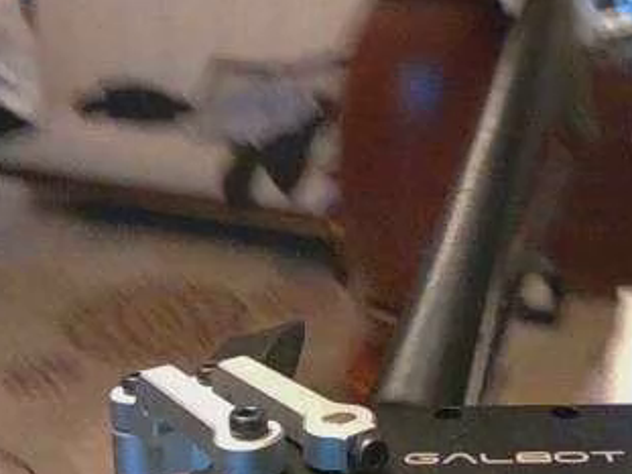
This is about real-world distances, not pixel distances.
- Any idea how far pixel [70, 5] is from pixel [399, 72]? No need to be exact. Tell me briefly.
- About 3.9 meters.
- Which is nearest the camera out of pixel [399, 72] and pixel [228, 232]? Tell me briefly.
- Should be pixel [399, 72].
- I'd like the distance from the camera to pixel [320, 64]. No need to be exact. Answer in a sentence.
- Pixel [320, 64] sits about 3.4 meters away.
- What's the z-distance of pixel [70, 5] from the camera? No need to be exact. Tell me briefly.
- Around 3.8 meters.
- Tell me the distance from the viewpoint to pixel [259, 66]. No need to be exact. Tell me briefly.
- Maybe 3.6 meters.
